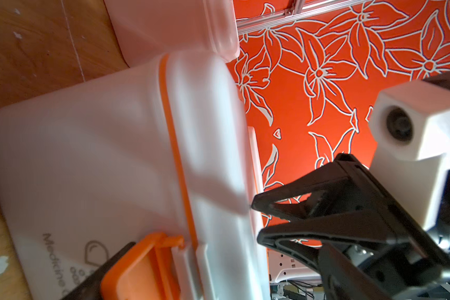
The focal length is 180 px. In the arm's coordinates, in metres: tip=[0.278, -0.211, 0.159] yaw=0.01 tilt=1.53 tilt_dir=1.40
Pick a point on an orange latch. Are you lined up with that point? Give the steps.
Orange latch: pixel (140, 271)
Spot straight below the gripper: (68, 271)
Error right in the picture ≈ -0.023 m (measured in the arm's xy plane; from this camera angle, the point appears right of the landing spot)
Error up in the picture ≈ -0.015 m
Picture right, in the arm's axes = (cos(yaw), sin(yaw)) = (cos(0.01), sin(0.01)) = (1.000, 0.010)
Picture up, in the arm's axes = (-sin(yaw), cos(yaw)) = (-0.010, 1.000)
Move = error right × picture right + error up × picture up = -0.023 × (1.000, 0.010) + (-0.015) × (-0.010, 1.000) = (-0.023, -0.015) m
Goal = tip + move = (0.278, -0.211) + (-0.023, -0.015) = (0.255, -0.226) m
Length of the move = √((-0.023)² + (-0.015)²) = 0.027 m
Lined up (within 0.02 m)? 0.027 ≥ 0.02, so no
